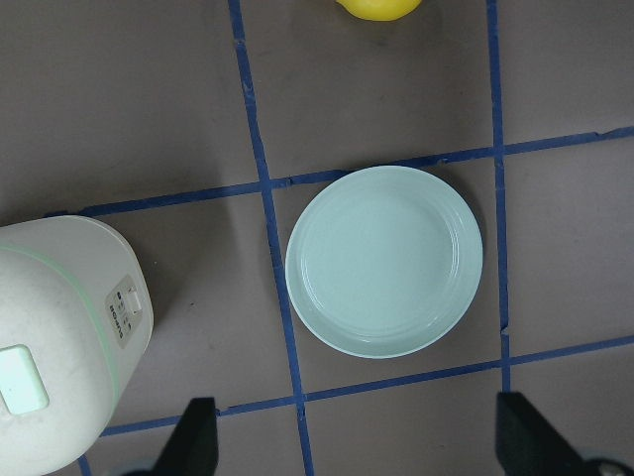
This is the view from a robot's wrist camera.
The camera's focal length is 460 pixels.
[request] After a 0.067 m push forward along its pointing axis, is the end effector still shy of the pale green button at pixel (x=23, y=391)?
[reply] Yes
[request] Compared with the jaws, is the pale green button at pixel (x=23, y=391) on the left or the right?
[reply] Aligning the TCP with the pale green button at pixel (x=23, y=391) requires a shift to the left.
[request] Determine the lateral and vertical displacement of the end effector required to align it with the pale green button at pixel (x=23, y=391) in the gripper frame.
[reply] In the end effector's frame, pointing the fingers straight at the pale green button at pixel (x=23, y=391) calls for a shift of 0.198 m left and 0.049 m down.
